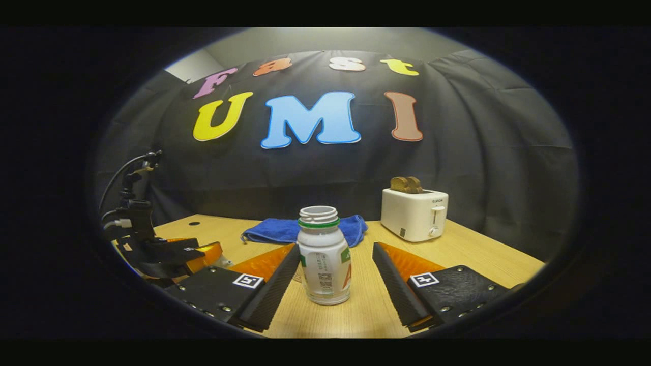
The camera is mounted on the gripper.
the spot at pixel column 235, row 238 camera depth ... 15.8 inches.
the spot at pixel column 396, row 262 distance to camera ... 3.9 inches.
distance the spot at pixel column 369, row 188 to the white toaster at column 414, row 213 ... 9.0 inches.
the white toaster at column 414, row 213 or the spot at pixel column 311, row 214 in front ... The spot at pixel column 311, row 214.
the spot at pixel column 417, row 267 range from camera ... 3.3 inches.
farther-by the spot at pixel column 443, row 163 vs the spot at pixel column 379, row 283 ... 10.7 inches.
